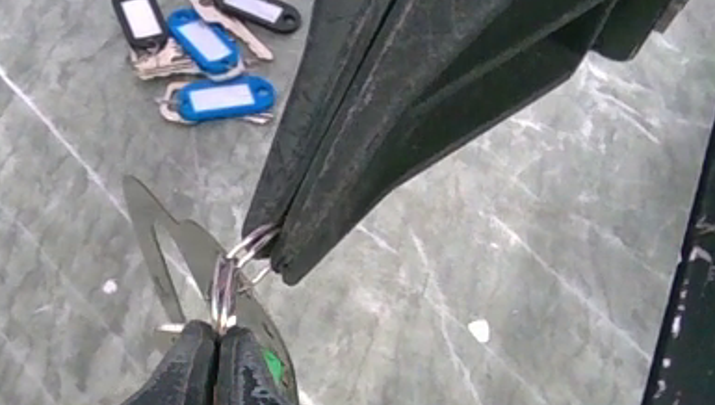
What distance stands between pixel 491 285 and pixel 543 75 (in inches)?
8.04

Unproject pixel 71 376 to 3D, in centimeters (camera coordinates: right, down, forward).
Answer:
(-11.5, 7.0, 30.9)

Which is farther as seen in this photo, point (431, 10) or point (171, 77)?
point (171, 77)

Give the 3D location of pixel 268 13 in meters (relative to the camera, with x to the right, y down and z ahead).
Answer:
(-0.047, -0.097, 0.418)

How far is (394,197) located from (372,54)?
0.812ft

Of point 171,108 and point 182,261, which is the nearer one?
point 182,261

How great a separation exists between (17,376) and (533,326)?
21.9 centimetres

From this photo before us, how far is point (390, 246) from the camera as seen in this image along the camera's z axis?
36.6 centimetres

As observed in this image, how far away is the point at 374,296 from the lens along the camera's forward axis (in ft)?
1.15

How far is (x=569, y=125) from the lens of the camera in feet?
1.37

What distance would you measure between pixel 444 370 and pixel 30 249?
18.5cm

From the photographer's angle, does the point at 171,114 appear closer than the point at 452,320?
No

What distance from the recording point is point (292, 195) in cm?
14.5

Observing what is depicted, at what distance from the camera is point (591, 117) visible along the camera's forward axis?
0.42 metres

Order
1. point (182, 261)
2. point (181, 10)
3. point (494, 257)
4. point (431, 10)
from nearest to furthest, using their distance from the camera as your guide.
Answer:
1. point (431, 10)
2. point (182, 261)
3. point (494, 257)
4. point (181, 10)

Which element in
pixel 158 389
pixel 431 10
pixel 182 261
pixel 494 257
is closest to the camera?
pixel 158 389

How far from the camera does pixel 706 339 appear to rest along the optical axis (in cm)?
36.7

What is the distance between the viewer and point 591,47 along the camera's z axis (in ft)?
0.58

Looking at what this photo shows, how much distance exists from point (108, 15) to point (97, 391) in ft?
0.66

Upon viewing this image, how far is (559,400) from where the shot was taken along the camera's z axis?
342 millimetres

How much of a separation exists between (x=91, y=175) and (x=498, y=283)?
7.48 inches

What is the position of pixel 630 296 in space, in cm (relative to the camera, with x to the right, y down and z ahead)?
(12.0, 4.2, 37.4)

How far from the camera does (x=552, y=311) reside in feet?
1.19
